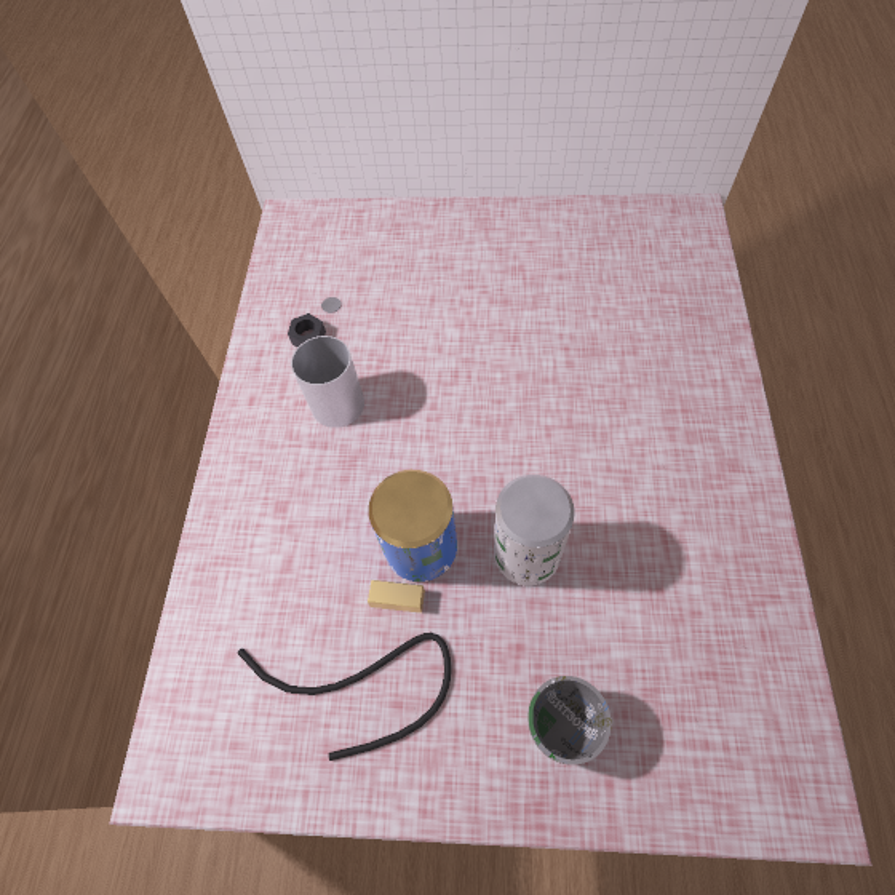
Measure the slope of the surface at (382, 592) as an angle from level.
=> Approximately 0°.
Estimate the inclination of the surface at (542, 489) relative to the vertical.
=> Approximately 90°.
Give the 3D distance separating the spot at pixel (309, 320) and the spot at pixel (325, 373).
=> Approximately 87 millimeters.
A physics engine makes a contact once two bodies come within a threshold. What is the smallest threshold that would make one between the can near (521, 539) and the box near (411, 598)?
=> Approximately 75 millimeters.
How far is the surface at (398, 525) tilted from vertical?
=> Approximately 90°.
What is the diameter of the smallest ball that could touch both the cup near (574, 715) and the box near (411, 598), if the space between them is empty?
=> Approximately 130 millimeters.
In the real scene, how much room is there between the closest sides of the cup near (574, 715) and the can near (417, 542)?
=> Approximately 140 millimeters.
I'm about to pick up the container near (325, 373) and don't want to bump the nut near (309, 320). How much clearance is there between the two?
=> Approximately 57 millimeters.
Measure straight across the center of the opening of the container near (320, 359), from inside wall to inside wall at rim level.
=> Approximately 59 millimeters.
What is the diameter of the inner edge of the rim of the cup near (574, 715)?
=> Approximately 60 millimeters.
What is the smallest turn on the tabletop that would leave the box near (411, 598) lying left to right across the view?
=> Approximately 7°.
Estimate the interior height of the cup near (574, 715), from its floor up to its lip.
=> Approximately 51 millimeters.
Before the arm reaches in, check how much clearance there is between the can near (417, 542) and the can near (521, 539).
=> Approximately 37 millimeters.
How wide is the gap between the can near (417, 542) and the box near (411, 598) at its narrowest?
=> Approximately 7 millimeters.
